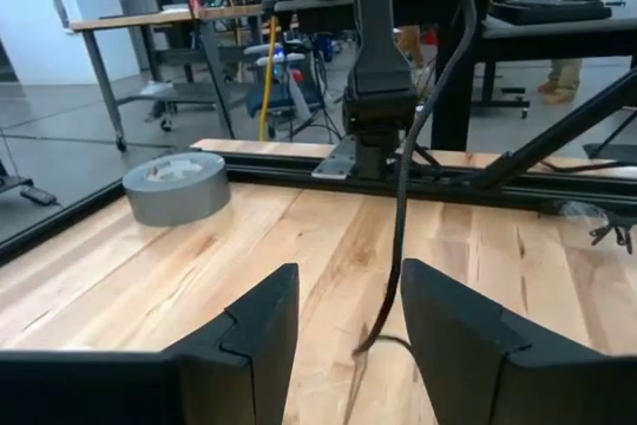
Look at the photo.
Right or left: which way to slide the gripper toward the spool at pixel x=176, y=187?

left

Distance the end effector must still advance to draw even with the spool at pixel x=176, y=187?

35.9 centimetres

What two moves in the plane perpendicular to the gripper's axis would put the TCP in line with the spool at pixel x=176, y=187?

left 18.2 centimetres / down 7.2 centimetres

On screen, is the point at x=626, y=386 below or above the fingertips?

below

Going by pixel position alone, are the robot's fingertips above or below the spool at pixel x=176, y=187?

below

